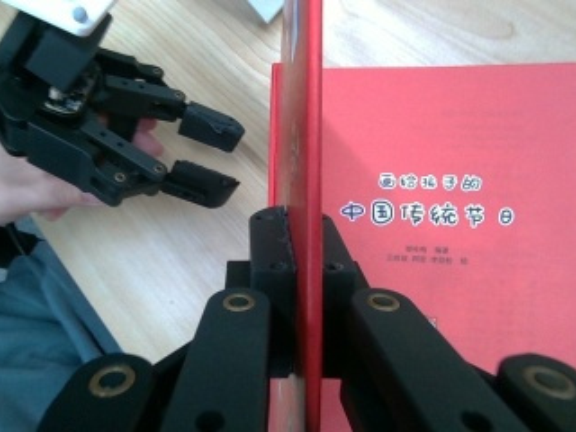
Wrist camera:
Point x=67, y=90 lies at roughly 17.5 cm from the camera.
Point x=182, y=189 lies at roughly 22.6 cm from the camera.
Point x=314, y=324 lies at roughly 6.8 cm from the camera.
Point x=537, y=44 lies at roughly 23.9 cm from the camera.
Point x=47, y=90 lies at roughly 18.5 cm from the camera.
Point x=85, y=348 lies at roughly 31.2 cm from the camera.
